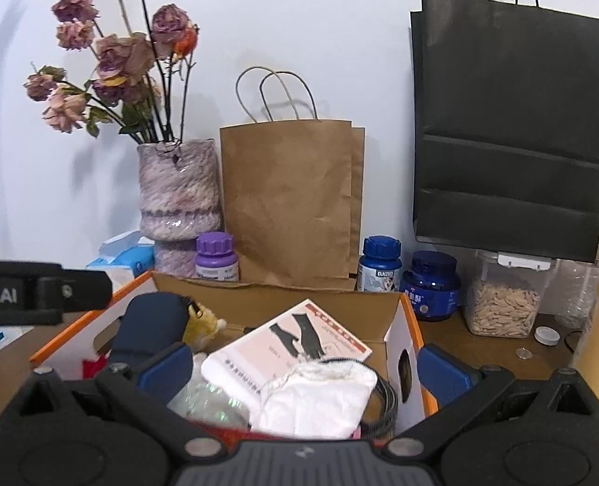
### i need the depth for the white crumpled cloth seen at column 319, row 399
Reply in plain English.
243 mm or so.

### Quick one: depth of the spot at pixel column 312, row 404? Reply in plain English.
Around 239 mm.

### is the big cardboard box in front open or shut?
it's open

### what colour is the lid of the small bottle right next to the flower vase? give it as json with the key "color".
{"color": "purple"}

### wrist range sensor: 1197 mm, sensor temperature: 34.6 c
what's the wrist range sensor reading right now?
1197 mm

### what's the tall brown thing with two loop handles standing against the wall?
it's a brown paper bag.

